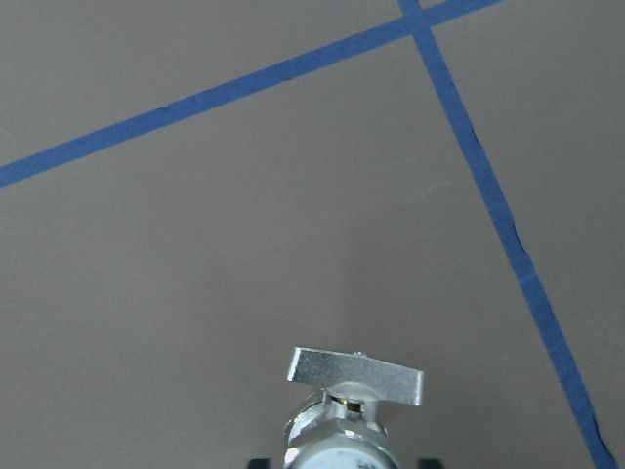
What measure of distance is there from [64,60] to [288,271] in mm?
161

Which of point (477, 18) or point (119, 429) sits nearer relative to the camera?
point (119, 429)

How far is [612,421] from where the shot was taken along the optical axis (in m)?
0.23

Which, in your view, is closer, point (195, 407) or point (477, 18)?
point (195, 407)

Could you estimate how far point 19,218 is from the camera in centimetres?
23.1

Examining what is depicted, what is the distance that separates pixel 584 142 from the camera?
0.790ft

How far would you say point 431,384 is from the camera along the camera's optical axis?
0.756 feet

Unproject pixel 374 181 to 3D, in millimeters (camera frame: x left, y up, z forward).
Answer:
(-32, 28, 232)

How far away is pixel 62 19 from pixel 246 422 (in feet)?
0.76

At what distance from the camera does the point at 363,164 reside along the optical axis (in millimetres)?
233

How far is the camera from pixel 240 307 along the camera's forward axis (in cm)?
22.7

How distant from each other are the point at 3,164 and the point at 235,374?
0.16m

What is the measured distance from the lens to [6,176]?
234 mm

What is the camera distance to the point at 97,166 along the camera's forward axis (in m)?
0.23

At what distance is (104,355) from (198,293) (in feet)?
0.18

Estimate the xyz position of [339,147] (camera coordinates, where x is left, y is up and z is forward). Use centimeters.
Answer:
(-1.4, 4.6, 23.3)

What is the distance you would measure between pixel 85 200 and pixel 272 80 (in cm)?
11.4

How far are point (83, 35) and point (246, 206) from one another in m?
0.13

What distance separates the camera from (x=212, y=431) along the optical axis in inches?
8.75

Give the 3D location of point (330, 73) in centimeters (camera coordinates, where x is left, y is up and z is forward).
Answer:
(-0.9, 8.5, 23.6)
